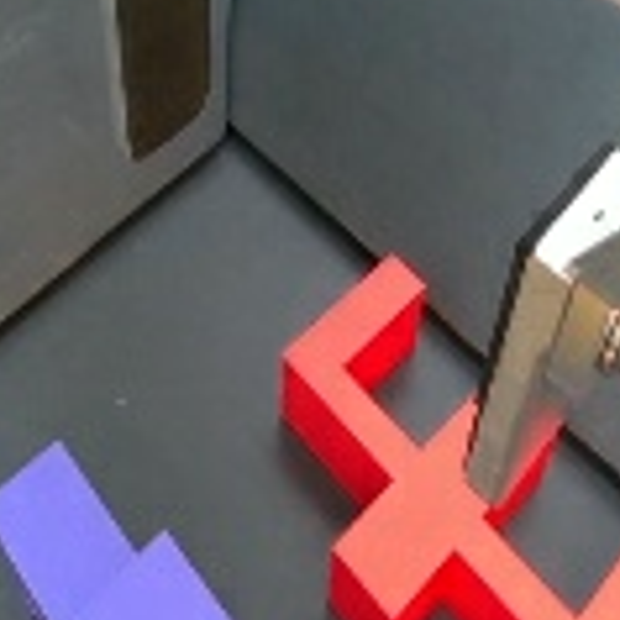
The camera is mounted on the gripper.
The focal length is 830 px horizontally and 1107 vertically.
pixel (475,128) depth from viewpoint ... 34 centimeters
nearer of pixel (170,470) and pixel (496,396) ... pixel (496,396)
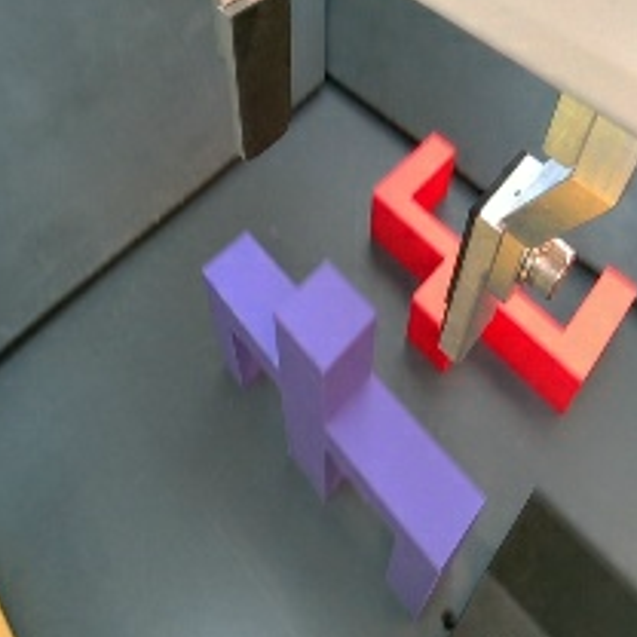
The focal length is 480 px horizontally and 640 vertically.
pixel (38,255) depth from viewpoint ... 31 centimeters
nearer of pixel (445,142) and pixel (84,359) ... pixel (84,359)
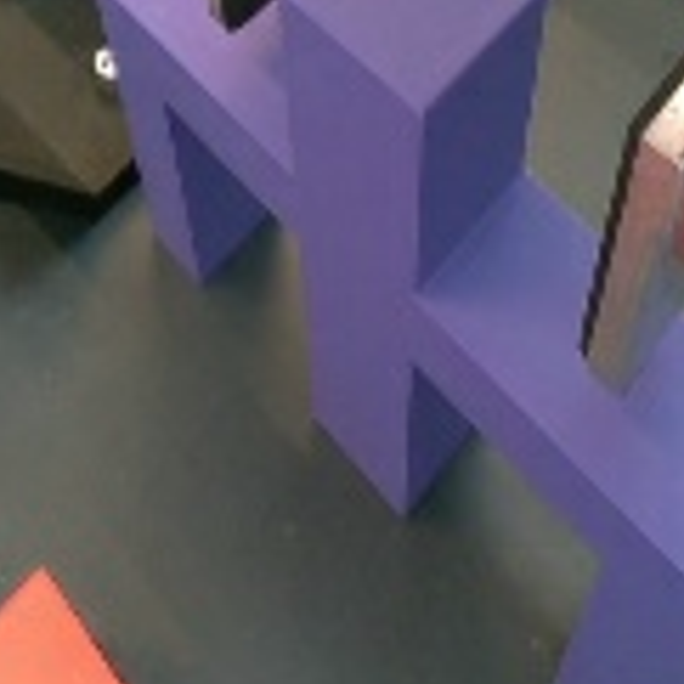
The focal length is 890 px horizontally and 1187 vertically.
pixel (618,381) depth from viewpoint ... 14 centimeters
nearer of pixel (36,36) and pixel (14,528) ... pixel (14,528)
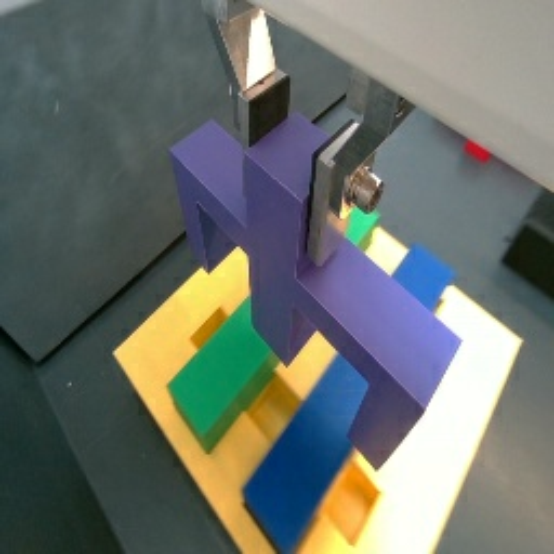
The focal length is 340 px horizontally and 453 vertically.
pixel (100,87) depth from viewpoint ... 33 centimeters
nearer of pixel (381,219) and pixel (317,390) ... pixel (317,390)
